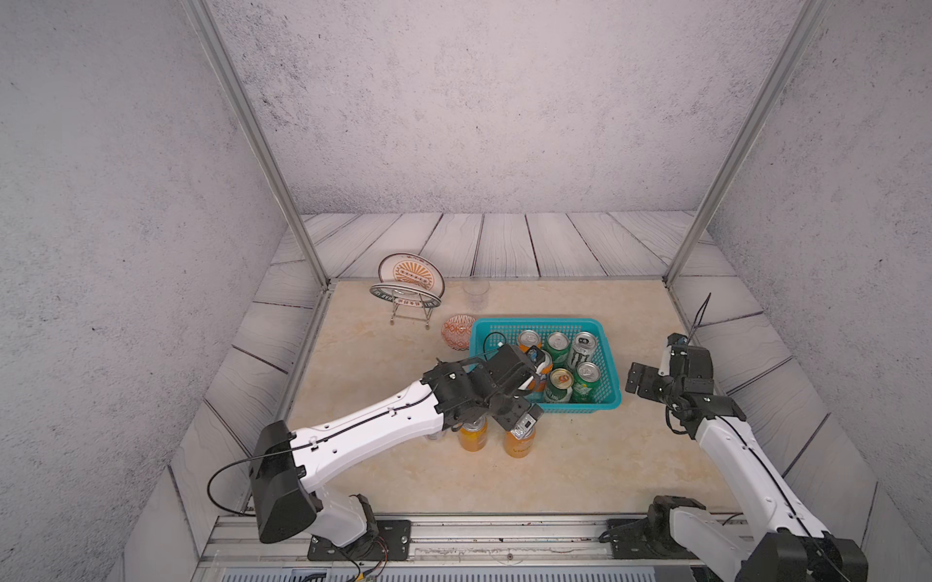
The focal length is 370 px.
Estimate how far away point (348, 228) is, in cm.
111.7
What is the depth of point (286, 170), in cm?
97.9
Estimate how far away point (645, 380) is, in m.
0.762
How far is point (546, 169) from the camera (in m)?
0.976
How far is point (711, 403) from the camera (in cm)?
57.9
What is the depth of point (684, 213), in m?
1.079
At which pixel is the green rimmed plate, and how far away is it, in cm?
(398, 293), 102.6 cm
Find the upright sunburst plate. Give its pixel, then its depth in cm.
(406, 268), 105.5 cm
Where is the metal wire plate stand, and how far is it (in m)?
(420, 306), 1.087 m
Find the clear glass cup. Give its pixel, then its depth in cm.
(477, 289), 109.1 cm
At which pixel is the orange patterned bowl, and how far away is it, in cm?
(456, 330), 107.3 cm
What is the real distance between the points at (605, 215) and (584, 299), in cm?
26.8
